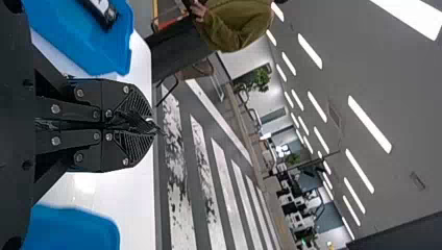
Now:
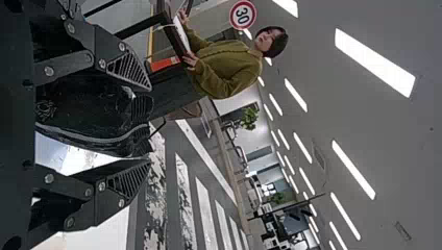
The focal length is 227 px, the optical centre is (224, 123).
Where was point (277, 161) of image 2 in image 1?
[291, 123]
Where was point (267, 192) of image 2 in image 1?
[281, 153]
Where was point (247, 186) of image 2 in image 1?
[262, 148]
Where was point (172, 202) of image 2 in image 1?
[190, 160]
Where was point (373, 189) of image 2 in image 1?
[390, 141]
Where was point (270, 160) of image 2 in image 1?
[284, 122]
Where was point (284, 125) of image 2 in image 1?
[297, 85]
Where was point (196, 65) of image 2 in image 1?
[205, 15]
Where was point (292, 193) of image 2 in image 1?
[306, 153]
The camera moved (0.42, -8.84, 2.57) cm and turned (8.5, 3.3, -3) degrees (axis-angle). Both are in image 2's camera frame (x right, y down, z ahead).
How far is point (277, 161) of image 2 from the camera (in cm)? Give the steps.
Match in image 1: (291, 123)
Lens distortion: small
Without the rotation = (291, 123) rotated by (-8.5, -3.3, 3) degrees = (277, 160)
Parallax in y = 160 − 161 = -1 px, too small to triangulate
Depth ≈ 925.9 cm
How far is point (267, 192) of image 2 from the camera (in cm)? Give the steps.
Match in image 1: (281, 153)
Lens distortion: small
Without the rotation = (281, 153) rotated by (-8.5, -3.3, 3) degrees = (266, 190)
Parallax in y = 190 − 192 = -2 px, too small to triangulate
Depth ≈ 855.3 cm
